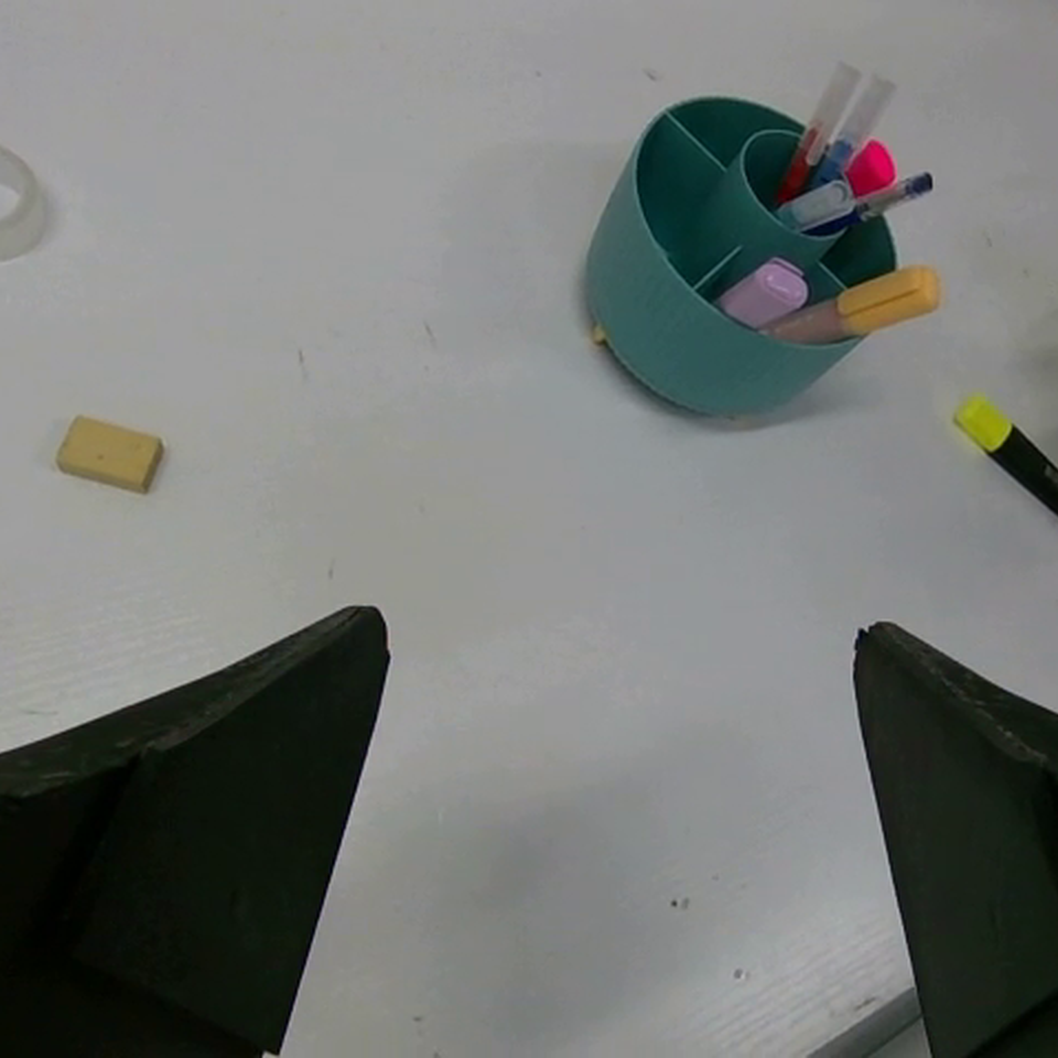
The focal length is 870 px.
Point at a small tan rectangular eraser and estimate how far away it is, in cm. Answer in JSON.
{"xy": [111, 452], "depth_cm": 34.7}
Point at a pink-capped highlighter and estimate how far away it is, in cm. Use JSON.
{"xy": [871, 166], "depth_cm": 41.1}
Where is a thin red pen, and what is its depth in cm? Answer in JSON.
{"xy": [816, 133], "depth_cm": 40.4}
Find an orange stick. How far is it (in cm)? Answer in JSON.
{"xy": [882, 303], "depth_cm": 40.0}
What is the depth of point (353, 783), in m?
0.138
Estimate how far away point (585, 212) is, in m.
0.503
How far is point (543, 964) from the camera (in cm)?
35.4
